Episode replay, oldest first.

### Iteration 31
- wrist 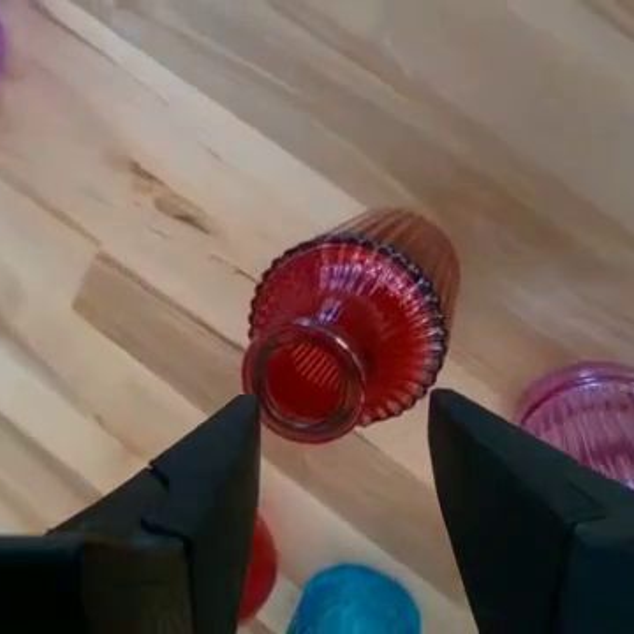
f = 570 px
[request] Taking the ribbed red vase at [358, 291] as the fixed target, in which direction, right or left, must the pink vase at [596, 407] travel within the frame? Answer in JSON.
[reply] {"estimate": "left"}

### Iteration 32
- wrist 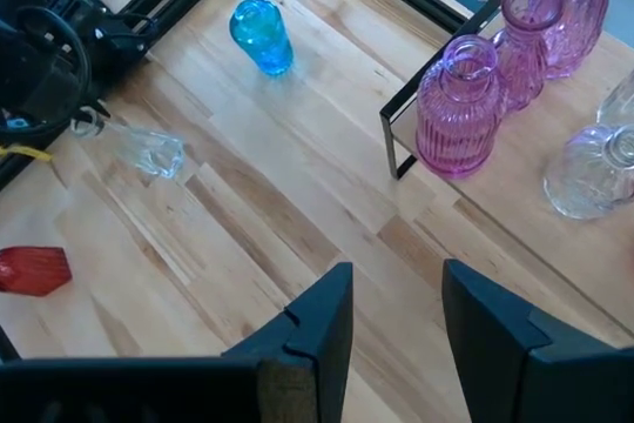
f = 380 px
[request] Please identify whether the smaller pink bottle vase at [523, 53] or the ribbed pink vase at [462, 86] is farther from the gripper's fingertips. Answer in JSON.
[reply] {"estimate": "smaller pink bottle vase"}
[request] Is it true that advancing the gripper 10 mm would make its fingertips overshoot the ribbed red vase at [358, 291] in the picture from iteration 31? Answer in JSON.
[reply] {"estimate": false}
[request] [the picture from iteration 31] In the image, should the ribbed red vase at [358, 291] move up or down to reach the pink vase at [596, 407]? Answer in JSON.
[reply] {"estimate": "down"}
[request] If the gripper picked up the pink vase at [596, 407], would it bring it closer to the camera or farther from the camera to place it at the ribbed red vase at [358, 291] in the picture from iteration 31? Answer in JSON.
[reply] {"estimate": "closer"}
